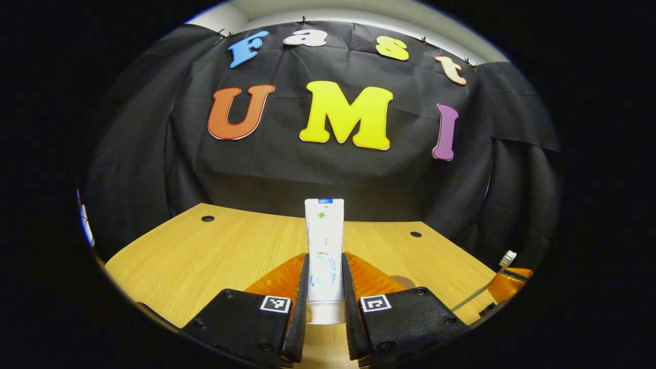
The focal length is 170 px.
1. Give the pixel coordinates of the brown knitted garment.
not in frame
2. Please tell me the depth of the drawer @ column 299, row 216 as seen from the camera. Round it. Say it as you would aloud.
not in view
3. Depth comparison between the single wooden desktop @ column 215, row 253 and the surface at column 421, row 95: which is farther?
the surface at column 421, row 95
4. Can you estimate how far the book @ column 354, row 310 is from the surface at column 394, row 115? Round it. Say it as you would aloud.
book not visible
